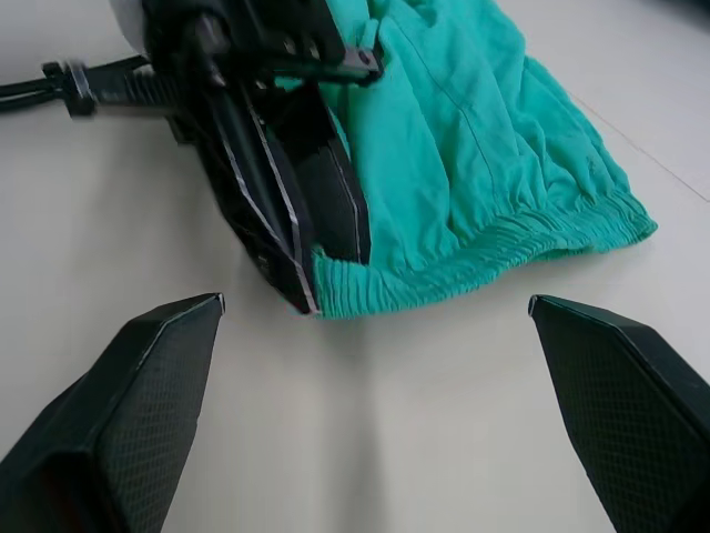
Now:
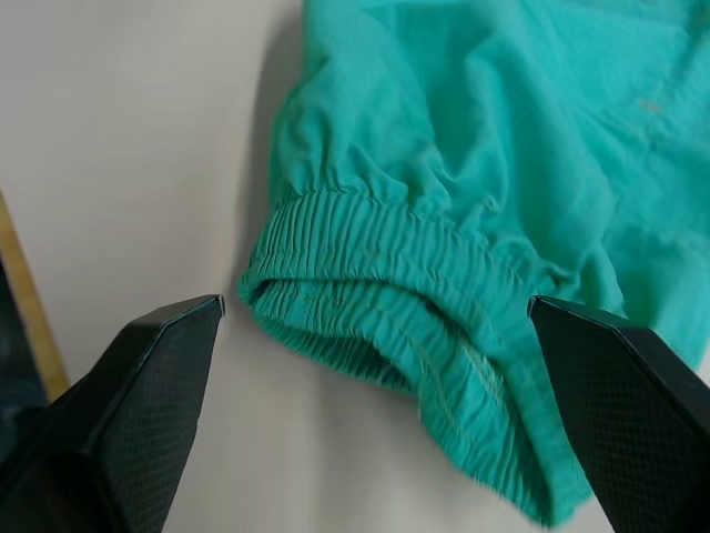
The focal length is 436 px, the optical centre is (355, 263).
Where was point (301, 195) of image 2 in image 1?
moved
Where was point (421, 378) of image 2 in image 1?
moved
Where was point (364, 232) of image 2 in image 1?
moved
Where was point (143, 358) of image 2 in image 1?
on the gripper
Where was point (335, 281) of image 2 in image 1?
hidden
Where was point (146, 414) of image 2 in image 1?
on the gripper
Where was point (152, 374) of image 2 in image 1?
on the gripper
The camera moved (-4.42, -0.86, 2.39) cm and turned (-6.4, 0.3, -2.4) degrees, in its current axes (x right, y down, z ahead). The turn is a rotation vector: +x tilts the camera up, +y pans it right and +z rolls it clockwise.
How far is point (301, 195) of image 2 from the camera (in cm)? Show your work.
Match in image 1: it moved, so can't triangulate
Depth by eye ≈ 11.9 cm
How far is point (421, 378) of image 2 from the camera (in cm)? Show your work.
Match in image 1: it moved, so can't triangulate
Depth by eye ≈ 10.8 cm
